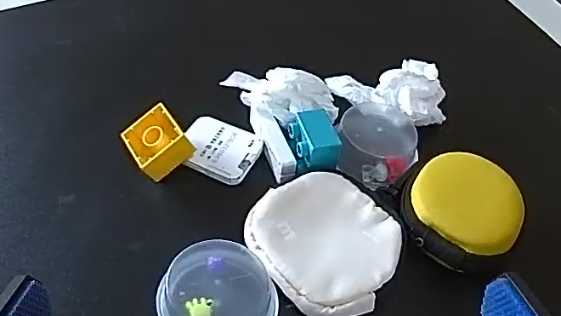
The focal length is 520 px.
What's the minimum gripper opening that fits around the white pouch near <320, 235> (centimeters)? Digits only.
8.0
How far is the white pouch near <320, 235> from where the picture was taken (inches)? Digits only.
10.7
